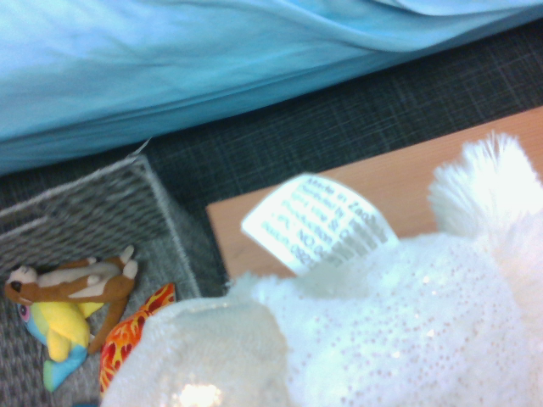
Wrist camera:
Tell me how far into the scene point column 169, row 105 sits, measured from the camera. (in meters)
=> 0.676 m
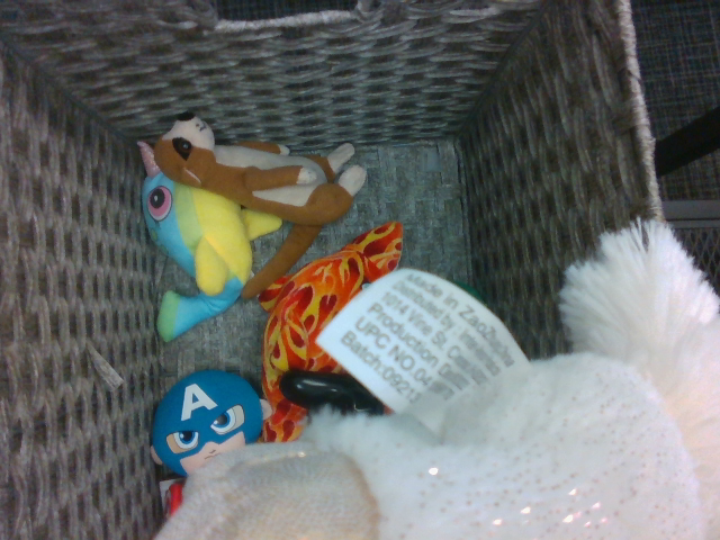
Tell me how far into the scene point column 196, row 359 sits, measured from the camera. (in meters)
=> 0.434 m
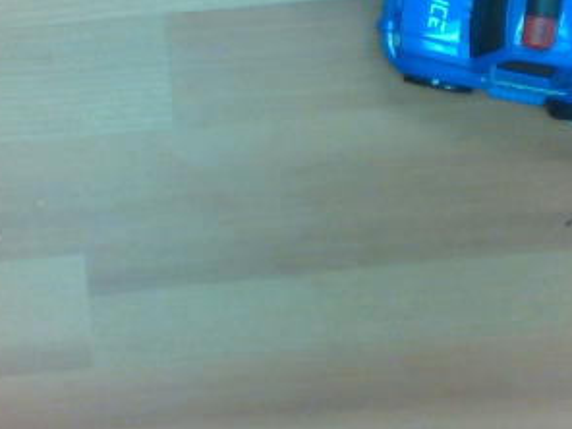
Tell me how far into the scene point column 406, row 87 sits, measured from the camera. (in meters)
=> 0.408 m
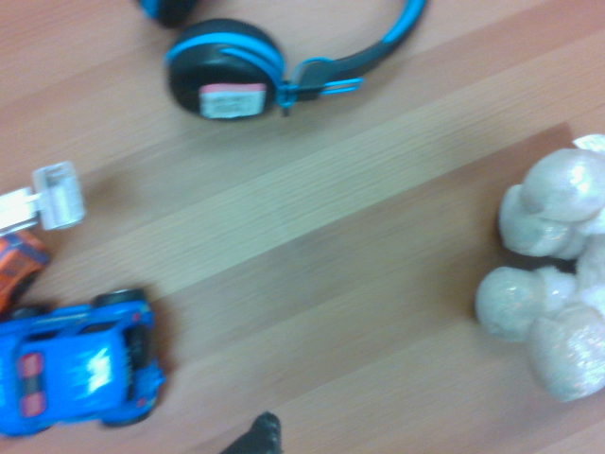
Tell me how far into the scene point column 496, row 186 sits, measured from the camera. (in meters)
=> 0.332 m
